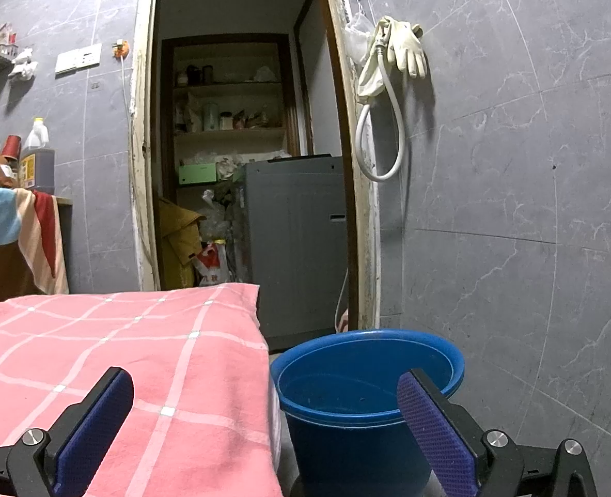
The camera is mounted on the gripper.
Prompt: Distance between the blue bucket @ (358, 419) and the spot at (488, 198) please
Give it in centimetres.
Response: 60.7 centimetres

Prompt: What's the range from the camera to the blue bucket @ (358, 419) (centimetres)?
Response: 27.1 centimetres

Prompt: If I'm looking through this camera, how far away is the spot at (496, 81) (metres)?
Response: 0.548 metres

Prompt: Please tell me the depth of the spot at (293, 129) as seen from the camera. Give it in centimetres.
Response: 213.1 centimetres

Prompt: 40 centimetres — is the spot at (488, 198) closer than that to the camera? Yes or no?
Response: no

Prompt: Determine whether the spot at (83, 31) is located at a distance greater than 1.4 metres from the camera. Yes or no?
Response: no

